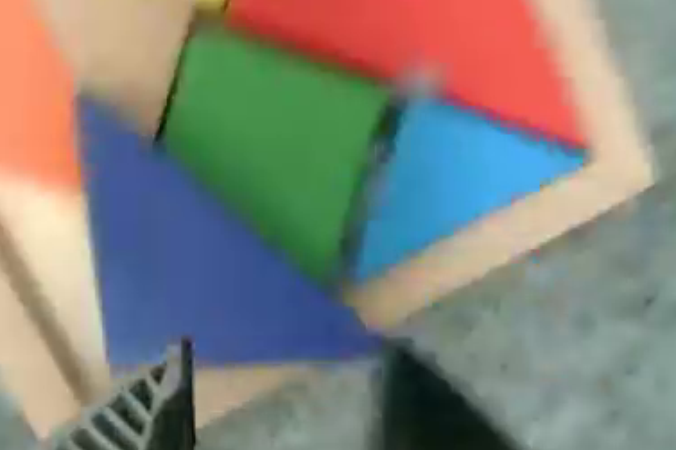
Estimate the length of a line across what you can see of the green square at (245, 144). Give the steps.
Actual size: about 3.5 cm
Opposite edges: (167, 116), (359, 186)
Size in pixels = sqrt((359 - 167)^2 + (186 - 116)^2) = 204 px
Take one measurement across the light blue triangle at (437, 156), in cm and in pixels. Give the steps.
Actual size: about 2.4 cm
Opposite edges: (409, 103), (472, 222)
Size in pixels = sqrt((472 - 409)^2 + (222 - 103)^2) = 135 px
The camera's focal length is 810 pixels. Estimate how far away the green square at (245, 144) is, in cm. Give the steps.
Distance = focal length * actual size / size in pixels = 810 * 3.5 / 204 = 13.9 cm
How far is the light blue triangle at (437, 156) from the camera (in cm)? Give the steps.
Distance = focal length * actual size / size in pixels = 810 * 2.4 / 135 = 14.4 cm
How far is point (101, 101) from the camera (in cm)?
13.7
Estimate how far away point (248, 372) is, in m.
0.149
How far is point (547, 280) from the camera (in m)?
0.156
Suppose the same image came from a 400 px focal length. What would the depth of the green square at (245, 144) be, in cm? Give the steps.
Distance = focal length * actual size / size in pixels = 400 * 3.5 / 204 = 6.9 cm
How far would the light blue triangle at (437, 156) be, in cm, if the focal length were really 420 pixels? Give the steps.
Distance = focal length * actual size / size in pixels = 420 * 2.4 / 135 = 7.5 cm
